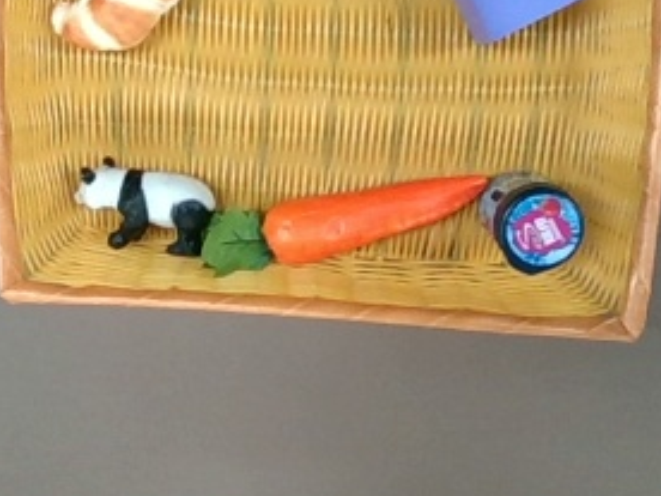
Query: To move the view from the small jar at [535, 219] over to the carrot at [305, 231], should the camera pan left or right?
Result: left
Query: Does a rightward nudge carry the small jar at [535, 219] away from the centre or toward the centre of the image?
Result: away from the centre
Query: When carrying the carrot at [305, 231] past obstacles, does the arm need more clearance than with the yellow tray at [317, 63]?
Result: no
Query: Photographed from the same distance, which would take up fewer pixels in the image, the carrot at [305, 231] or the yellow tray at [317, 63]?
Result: the carrot
